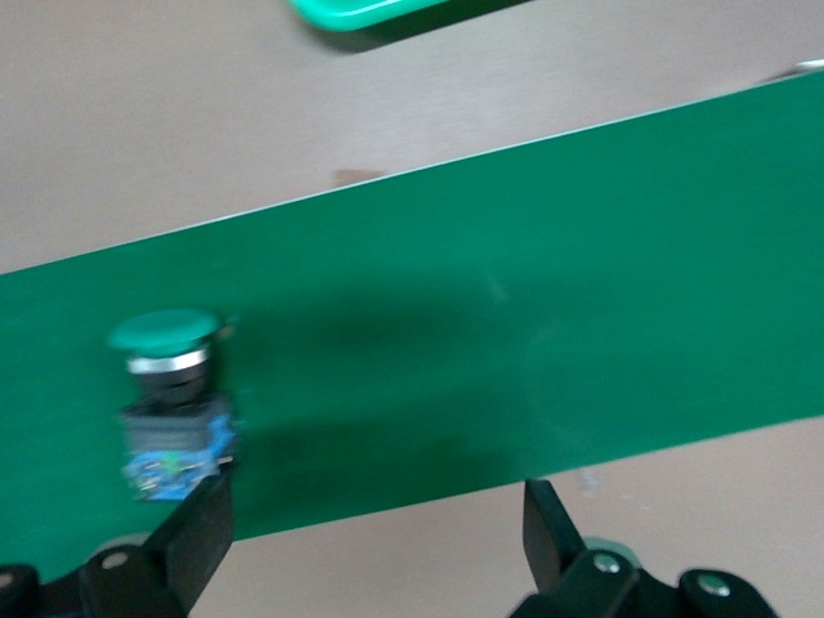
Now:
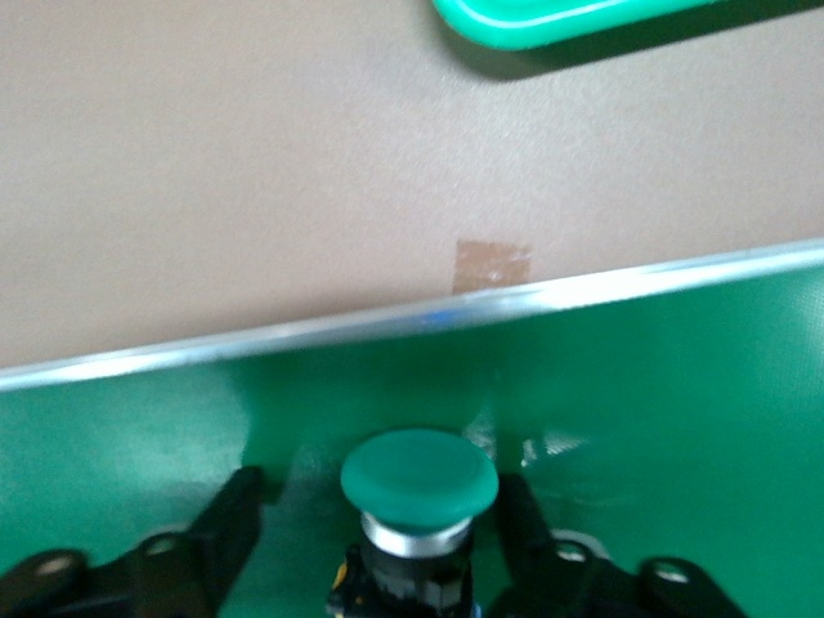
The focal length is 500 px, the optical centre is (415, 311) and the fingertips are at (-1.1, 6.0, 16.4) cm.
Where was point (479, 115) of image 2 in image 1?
[337, 78]
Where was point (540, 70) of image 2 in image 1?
[376, 44]
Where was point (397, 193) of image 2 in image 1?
[287, 138]
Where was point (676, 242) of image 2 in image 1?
[471, 153]
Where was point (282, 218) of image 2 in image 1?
[207, 161]
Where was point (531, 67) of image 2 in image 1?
[369, 43]
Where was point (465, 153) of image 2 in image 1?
[331, 107]
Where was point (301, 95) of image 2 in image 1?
[211, 70]
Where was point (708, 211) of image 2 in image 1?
[501, 137]
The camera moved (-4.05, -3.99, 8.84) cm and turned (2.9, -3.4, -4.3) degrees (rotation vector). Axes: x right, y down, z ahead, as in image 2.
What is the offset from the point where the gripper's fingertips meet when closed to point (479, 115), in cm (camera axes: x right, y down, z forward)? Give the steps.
Match in image 1: (337, 78)
Lens distortion: small
Corrected for the turn = (337, 78) rotated by (-2.9, 3.4, 4.3) degrees = (385, 106)
Shift in x = 385 - 479 = -94 px
Pixels from centre = 385 - 415 = -30 px
Depth = (focal length * move right - pixels from centre * move ahead) / shift = (500 * (-4.05) - (-30) * 8.84) / (-94) = (-2025 - (-265.2)) / (-94) = -1759.8 / (-94) = 18.7 cm
Right of the camera = (x - centre x) * depth / focal length = (479 - 415) * 18.7 / 500 = 2.4 cm
Down from the camera = (y - centre y) * depth / focal length = (115 - 311) * 18.7 / 500 = -7.3 cm
Offset = (right, down, depth) - fingertips = (2.4, -7.3, 18.7) - (-1.1, 6.0, 16.4) = (3.5, -13.3, 2.3) cm
Would closing now pinch that exact spot? no
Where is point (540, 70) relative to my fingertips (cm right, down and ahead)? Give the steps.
Match in image 1: (376, 44)
Lens distortion: small
Corrected for the turn = (376, 44) rotated by (-2.9, 3.4, 4.3) degrees = (425, 75)
Shift in x = 425 - 540 = -115 px
Pixels from centre = 425 - 415 = 10 px
Depth = (focal length * move right - pixels from centre * move ahead) / shift = (500 * (-4.05) - 10 * 8.84) / (-115) = (-2025 - 88.4) / (-115) = -2113.4 / (-115) = 18.4 cm
Right of the camera = (x - centre x) * depth / focal length = (540 - 415) * 18.4 / 500 = 4.6 cm
Down from the camera = (y - centre y) * depth / focal length = (70 - 311) * 18.4 / 500 = -8.9 cm
Offset = (right, down, depth) - fingertips = (4.6, -8.9, 18.4) - (-1.1, 6.0, 16.4) = (5.7, -14.9, 2.0) cm
Would closing now pinch that exact spot? no
